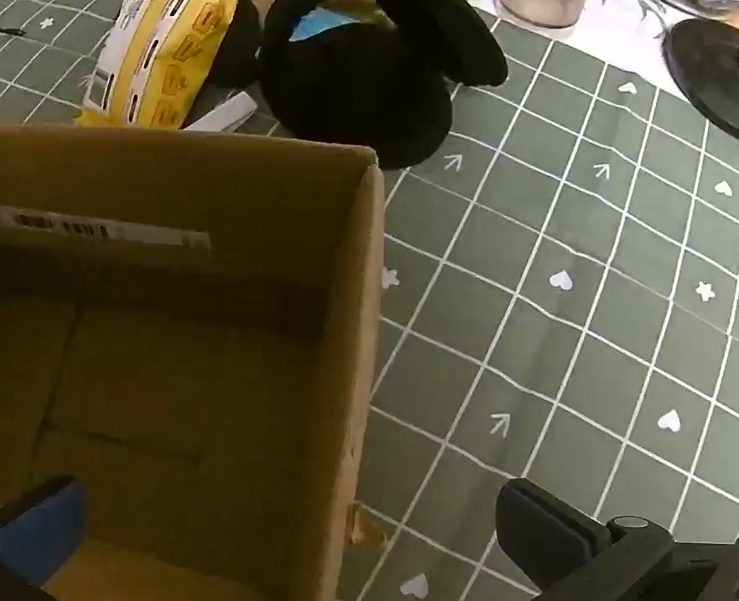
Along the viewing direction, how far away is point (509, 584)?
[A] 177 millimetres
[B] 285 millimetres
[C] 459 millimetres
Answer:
[B] 285 millimetres
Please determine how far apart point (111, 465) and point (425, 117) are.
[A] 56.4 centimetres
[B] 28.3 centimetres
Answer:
[B] 28.3 centimetres
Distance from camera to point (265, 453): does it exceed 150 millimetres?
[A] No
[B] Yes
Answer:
[B] Yes
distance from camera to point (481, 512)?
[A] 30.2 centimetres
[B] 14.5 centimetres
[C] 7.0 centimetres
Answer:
[A] 30.2 centimetres
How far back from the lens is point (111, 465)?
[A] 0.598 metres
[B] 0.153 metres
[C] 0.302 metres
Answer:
[C] 0.302 metres
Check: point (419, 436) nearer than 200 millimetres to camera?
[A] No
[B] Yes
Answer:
[A] No
